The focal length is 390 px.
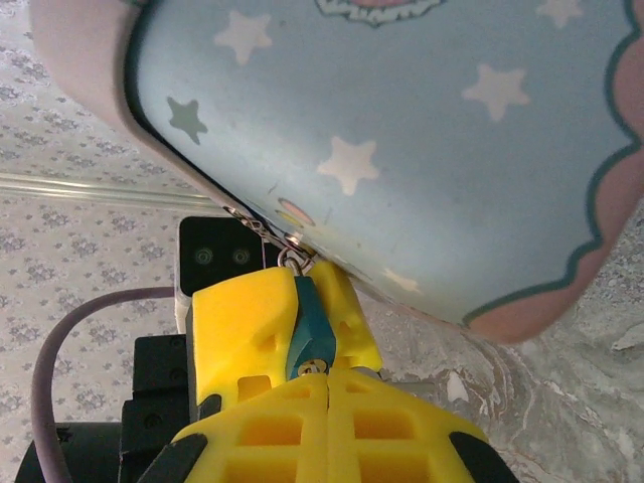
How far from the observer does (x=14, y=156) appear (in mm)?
724

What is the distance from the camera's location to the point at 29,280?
736 mm

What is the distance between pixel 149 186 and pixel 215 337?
0.823 metres

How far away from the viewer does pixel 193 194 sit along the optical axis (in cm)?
85.7

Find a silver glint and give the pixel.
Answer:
[315,368]

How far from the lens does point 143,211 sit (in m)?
0.841

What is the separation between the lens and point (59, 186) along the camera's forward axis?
2.621 feet

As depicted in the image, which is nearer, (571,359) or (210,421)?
(210,421)

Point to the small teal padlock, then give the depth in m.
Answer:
[310,324], 0.101 m

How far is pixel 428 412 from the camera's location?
0.070 metres

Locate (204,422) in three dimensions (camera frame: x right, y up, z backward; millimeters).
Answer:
(-21, -32, -68)

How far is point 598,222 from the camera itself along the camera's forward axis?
0.140ft

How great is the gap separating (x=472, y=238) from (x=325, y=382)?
0.051 m

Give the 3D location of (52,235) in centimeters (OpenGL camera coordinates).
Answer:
(-54.1, 1.0, -77.7)

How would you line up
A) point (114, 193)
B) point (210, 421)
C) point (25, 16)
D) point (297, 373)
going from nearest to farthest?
point (210, 421) → point (297, 373) → point (25, 16) → point (114, 193)

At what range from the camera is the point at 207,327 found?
0.107 metres

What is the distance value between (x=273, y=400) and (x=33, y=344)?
0.819 meters

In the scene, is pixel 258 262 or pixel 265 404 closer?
pixel 265 404

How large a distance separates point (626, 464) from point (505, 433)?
0.204 feet
